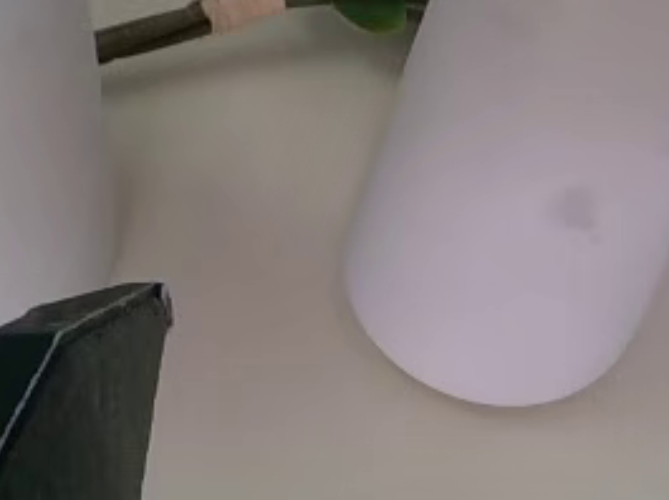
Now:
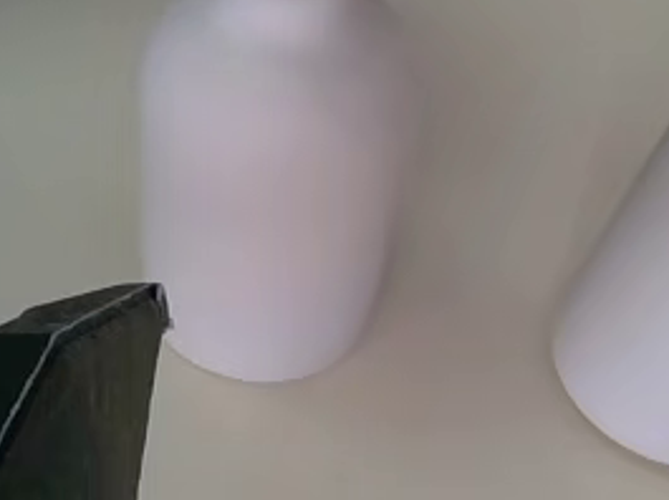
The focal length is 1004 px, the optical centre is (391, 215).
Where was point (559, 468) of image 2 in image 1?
[367, 428]
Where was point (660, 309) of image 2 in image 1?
[459, 229]
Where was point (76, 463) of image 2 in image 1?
on the gripper
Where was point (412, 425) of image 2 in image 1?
[177, 403]
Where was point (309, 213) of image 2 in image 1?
out of view
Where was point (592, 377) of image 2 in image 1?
[393, 314]
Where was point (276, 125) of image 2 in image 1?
out of view
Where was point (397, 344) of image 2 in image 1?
hidden
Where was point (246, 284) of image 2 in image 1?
out of view
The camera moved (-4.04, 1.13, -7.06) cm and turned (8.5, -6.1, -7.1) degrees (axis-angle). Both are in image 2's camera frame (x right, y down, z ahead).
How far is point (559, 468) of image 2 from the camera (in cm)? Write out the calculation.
Match in image 1: (367, 428)
Lens distortion: small
Corrected for the turn = (367, 428) rotated by (-8.5, 6.1, 7.1) degrees = (438, 592)
Shift in y = 592 - 468 = 124 px
Pixels from centre = 592 - 215 = 377 px
Depth = (focal length × move down - pixels from centre × move ahead) / shift = (1004 × 1.13 - 377 × (-7.06)) / 124 = (1134.52 - (-2661.62)) / 124 = 3796.14 / 124 = 30.6 cm
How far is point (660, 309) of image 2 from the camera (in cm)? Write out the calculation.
Match in image 1: (459, 229)
Lens distortion: small
Corrected for the turn = (459, 229) rotated by (-8.5, 6.1, 7.1) degrees = (557, 396)
Shift in x = 557 - 660 = -103 px
Pixels from centre = 557 - 391 = 166 px
Depth = (focal length × move right - pixels from centre × move ahead) / shift = (1004 × (-4.04) - 166 × (-7.06)) / (-103) = (-4056.16 - (-1171.96)) / (-103) = -2884.2 / (-103) = 28.0 cm
